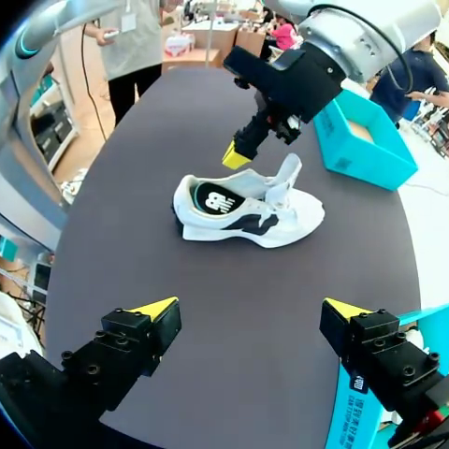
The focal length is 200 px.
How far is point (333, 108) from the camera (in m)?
0.461
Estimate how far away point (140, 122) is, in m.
0.465
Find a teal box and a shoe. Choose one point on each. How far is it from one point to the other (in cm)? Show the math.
Teal box: pixel (383, 163), depth ≈ 44.5 cm
Shoe: pixel (248, 205), depth ≈ 29.9 cm
Offset in the image plane ≈ 40.7 cm
Depth offset = 44.5 − 29.9 = 14.6 cm
Total distance = √(offset in the image plane² + depth offset²) = √(40.7² + 14.6²) = 43.2 cm
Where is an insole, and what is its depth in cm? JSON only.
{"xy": [214, 200], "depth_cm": 31.8}
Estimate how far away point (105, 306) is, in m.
0.272
